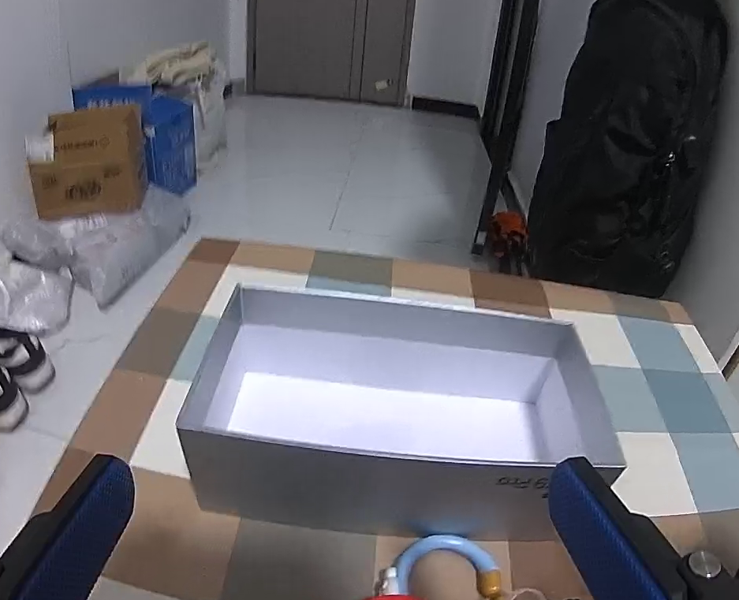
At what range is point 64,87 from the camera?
1018mm

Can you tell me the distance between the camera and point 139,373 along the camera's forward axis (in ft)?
0.865

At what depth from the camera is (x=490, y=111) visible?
7.030ft

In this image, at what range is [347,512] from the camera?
192 millimetres

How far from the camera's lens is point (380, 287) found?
14.47 inches

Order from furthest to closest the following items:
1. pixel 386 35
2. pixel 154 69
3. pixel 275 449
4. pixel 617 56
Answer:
pixel 386 35 > pixel 154 69 > pixel 617 56 > pixel 275 449

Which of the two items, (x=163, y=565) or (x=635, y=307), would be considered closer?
(x=163, y=565)

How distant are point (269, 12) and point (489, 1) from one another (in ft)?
3.622

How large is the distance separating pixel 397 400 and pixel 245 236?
40.48 inches

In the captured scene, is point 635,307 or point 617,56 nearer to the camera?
point 635,307

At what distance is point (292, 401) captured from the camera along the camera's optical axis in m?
0.263

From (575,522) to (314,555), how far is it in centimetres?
13.9

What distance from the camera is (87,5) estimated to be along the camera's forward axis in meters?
1.002

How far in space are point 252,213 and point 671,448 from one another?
1235mm

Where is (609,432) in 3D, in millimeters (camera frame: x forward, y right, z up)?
(188, 105, -56)

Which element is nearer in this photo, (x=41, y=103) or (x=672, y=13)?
(x=672, y=13)

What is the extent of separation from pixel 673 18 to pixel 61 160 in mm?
1131

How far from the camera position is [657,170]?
457 mm

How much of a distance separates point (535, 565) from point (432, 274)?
24.3cm

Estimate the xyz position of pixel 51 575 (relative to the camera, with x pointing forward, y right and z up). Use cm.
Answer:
(5.8, -5.2, -4.5)

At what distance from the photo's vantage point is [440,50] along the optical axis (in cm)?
222.0

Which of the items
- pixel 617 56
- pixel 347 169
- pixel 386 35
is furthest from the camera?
pixel 386 35

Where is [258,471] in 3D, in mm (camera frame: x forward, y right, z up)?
(178, -43, -66)
